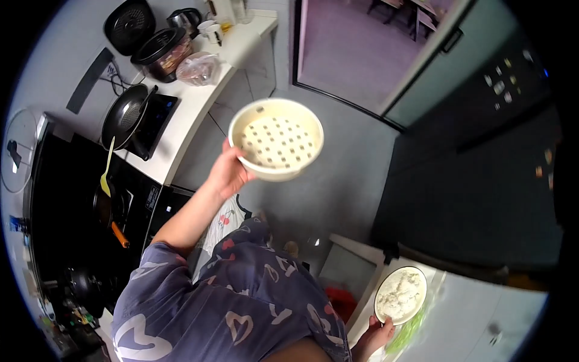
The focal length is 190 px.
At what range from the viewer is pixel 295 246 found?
1.321m

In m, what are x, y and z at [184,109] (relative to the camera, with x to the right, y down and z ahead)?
(-0.425, -0.321, 0.649)

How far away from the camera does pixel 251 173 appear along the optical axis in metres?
0.414

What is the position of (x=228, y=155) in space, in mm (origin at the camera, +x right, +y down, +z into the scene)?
(-108, -58, 334)

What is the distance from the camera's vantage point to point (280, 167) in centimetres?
42.5

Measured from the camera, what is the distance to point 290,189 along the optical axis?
4.664 feet

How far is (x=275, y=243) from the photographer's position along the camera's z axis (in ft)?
4.880

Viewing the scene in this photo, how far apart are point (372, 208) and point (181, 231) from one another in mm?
1378

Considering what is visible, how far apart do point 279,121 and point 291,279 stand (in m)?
0.390

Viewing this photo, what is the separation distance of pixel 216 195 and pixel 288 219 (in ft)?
3.640

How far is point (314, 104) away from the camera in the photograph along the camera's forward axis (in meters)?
1.452

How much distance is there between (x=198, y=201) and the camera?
33.0 centimetres

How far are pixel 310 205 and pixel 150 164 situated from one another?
111.5cm

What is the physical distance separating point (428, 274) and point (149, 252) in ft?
2.673

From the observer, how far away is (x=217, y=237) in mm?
1333

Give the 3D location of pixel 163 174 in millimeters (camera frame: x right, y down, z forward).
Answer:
(-472, -44, 602)

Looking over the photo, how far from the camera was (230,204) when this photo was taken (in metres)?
1.380
